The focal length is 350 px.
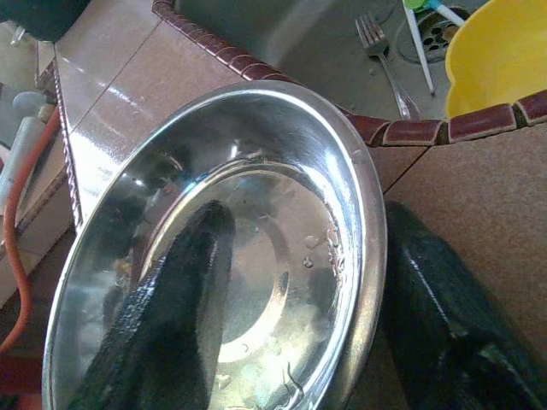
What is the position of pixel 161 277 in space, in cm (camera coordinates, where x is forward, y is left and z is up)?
(6.7, 2.2, -1.4)

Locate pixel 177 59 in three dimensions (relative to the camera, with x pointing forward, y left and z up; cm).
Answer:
(26.8, 7.7, 11.3)

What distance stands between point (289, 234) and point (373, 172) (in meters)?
0.05

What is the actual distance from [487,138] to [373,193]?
51mm

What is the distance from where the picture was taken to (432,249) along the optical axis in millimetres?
74

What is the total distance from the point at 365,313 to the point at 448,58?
24.1 cm

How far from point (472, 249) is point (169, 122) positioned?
12.4 cm

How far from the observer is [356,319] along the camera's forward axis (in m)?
0.07

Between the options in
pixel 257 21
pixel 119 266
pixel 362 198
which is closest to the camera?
pixel 362 198

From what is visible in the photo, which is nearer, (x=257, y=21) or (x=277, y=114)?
(x=277, y=114)

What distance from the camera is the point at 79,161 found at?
0.31 m

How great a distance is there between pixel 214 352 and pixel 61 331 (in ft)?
0.38

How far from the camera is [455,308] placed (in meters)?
0.06

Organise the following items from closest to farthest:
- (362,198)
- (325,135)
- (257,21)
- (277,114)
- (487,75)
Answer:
1. (362,198)
2. (325,135)
3. (277,114)
4. (487,75)
5. (257,21)

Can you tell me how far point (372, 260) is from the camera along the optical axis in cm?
7.0

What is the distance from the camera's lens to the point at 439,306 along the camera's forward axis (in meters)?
0.06

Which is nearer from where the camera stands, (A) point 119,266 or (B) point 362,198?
(B) point 362,198

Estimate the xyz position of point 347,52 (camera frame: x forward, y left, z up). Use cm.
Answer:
(39.7, -8.3, 17.5)

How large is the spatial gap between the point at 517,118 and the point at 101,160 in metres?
0.28

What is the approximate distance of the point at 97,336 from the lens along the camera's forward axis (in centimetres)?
16.2

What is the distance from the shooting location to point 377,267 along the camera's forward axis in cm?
6.9

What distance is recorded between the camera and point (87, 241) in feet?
0.56

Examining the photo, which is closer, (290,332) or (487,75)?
(290,332)
